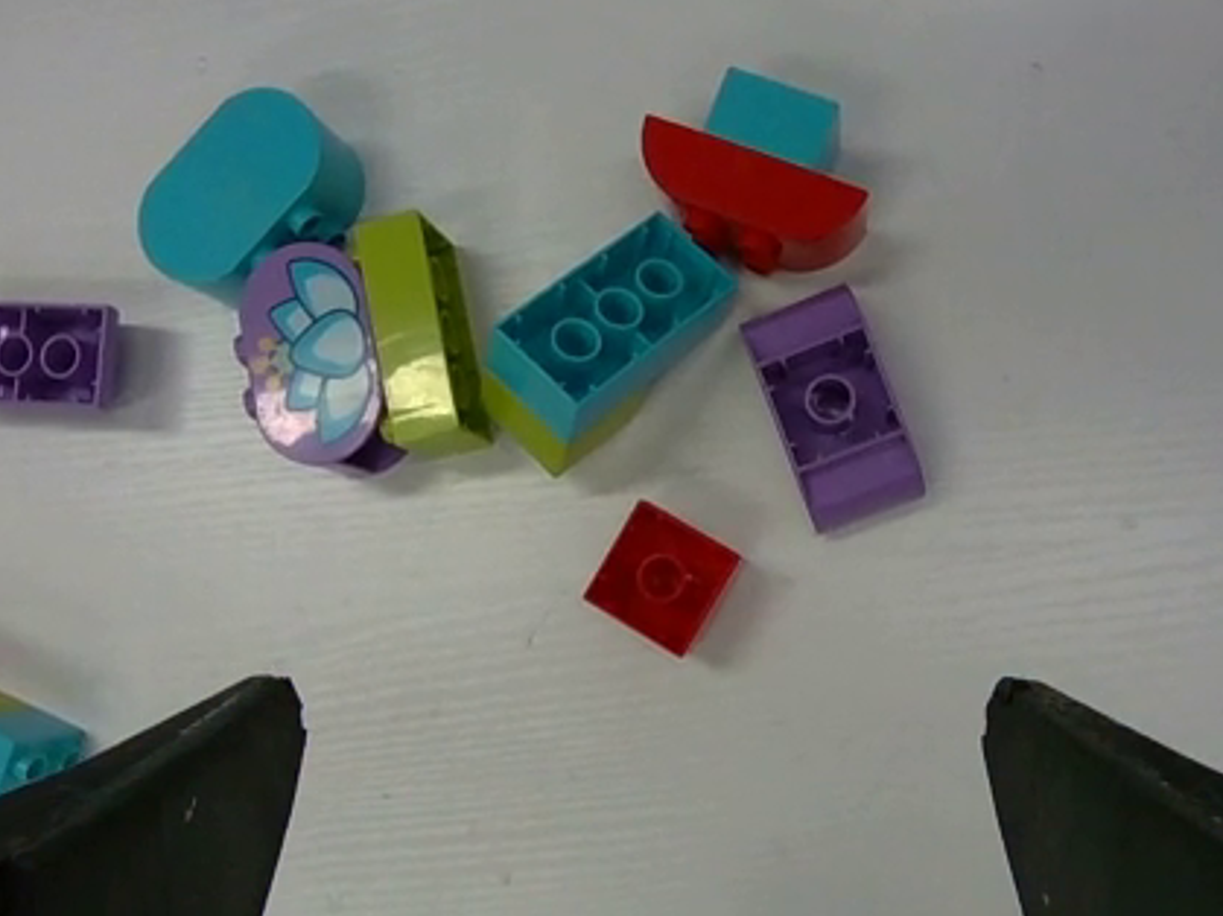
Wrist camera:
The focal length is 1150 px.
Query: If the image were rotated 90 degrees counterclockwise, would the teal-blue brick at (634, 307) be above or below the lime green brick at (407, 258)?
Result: above
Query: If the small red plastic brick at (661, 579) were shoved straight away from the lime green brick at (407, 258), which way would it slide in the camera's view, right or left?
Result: right
